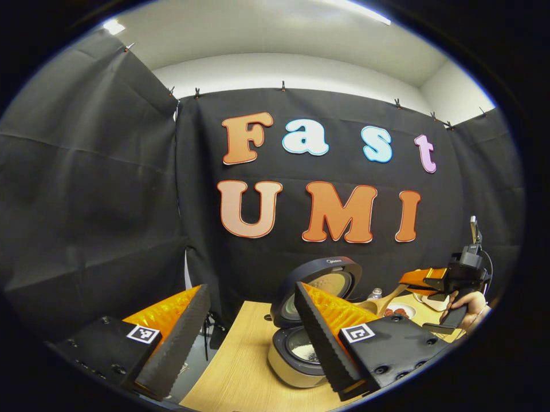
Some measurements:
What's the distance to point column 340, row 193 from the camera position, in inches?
33.4 in

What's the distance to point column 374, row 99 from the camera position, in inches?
33.6 in

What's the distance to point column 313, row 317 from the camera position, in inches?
4.0 in

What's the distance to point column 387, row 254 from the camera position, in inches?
32.3 in

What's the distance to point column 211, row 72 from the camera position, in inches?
34.9 in

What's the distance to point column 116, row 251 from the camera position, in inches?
16.9 in

